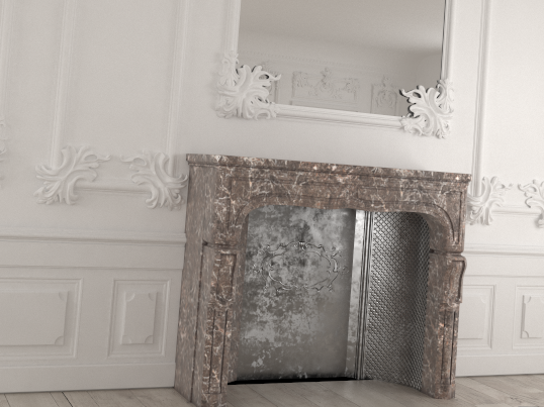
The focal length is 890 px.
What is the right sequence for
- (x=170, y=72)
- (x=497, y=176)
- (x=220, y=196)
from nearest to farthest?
(x=220, y=196), (x=170, y=72), (x=497, y=176)

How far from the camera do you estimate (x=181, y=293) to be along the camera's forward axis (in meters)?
4.82

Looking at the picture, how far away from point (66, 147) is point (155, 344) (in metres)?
1.14

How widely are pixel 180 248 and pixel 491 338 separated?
213cm

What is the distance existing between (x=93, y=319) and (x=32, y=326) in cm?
30

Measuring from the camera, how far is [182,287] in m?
4.81

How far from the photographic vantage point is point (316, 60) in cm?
508

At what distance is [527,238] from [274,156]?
1.84 m

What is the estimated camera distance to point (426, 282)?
5.11 m

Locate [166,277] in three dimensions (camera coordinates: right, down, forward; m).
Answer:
(-0.56, 0.39, 4.80)

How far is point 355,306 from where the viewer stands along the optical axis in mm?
5369

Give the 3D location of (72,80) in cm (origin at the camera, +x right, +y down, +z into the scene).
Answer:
(-102, -63, 454)

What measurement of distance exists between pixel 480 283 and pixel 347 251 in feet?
2.99

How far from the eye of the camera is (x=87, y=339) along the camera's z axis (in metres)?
4.66

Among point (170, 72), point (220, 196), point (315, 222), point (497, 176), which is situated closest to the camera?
point (220, 196)

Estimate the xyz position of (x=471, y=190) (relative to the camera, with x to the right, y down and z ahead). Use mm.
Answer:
(1241, -82, 5538)

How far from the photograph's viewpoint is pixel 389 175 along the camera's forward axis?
4.76 meters

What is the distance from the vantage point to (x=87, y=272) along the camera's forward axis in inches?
182

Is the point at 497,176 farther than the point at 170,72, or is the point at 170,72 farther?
the point at 497,176

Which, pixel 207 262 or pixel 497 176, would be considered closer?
pixel 207 262

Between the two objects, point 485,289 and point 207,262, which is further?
point 485,289

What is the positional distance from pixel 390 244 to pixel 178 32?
5.78ft

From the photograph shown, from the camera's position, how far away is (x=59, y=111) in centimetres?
450
